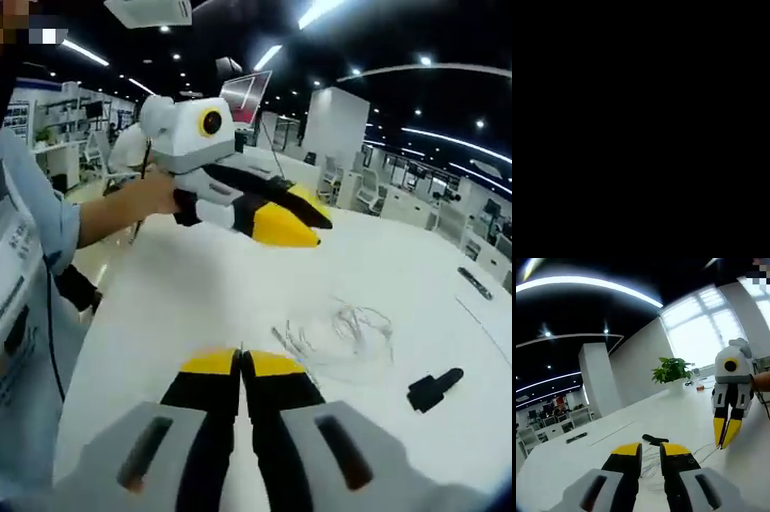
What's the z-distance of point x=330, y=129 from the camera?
155.5 in
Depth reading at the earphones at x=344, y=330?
8.3 in
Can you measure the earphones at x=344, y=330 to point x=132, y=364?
7.8 in
